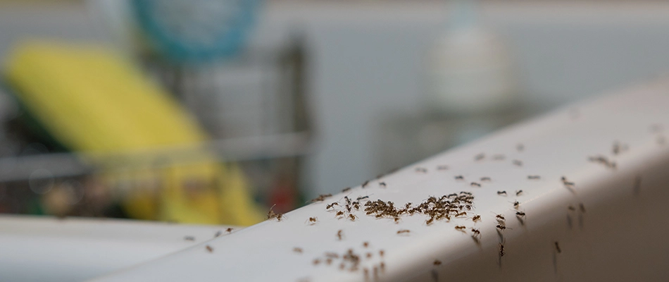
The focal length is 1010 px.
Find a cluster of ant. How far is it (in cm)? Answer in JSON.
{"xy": [424, 207], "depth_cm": 27.1}
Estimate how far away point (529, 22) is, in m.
0.82
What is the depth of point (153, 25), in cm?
63.4
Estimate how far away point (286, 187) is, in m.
0.65
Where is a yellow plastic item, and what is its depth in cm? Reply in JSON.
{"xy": [127, 127], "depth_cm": 60.7}
